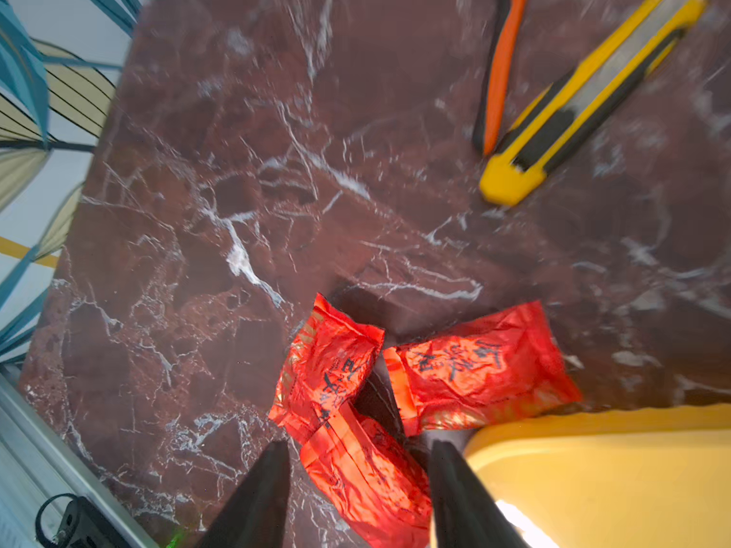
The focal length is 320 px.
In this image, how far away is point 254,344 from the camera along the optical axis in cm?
26.5

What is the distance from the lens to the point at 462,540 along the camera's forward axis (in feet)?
0.23

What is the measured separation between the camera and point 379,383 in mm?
232

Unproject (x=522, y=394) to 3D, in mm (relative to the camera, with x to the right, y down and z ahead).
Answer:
(86, 61, 180)

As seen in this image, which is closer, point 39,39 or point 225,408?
point 225,408

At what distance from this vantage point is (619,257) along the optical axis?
19.1 cm

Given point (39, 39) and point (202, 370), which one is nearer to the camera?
point (202, 370)

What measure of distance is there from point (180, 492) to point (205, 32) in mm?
392

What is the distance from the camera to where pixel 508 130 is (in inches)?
7.88

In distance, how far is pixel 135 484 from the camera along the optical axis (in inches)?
11.72

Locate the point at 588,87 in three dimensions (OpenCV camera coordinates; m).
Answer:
(0.125, -0.098, 0.185)

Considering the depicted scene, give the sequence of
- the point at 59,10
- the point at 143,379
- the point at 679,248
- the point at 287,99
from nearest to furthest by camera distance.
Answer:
the point at 679,248, the point at 287,99, the point at 143,379, the point at 59,10

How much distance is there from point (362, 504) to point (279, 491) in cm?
14.1

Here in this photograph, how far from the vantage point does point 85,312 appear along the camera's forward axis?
1.085 feet

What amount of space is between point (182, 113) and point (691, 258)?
396mm

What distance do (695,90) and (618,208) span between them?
70 mm

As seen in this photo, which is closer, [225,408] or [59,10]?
[225,408]

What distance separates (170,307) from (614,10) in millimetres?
387

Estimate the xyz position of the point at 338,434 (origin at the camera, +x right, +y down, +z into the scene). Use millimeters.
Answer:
(-18, 95, 206)

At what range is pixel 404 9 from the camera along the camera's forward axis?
0.784 feet

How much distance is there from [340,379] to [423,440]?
2.76 inches

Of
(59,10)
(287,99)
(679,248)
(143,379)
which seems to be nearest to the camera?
(679,248)

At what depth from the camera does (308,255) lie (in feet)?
0.83
